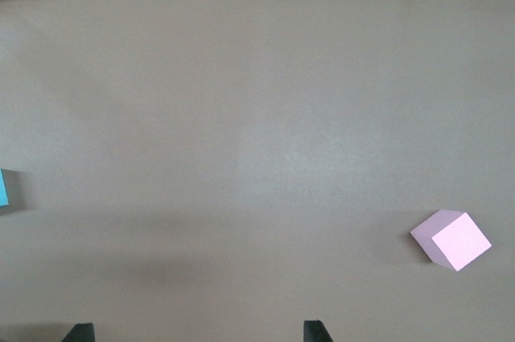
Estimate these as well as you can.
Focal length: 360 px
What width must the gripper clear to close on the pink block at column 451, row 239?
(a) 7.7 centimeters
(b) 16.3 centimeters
(a) 7.7 centimeters

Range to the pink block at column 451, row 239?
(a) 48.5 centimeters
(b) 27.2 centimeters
(a) 48.5 centimeters

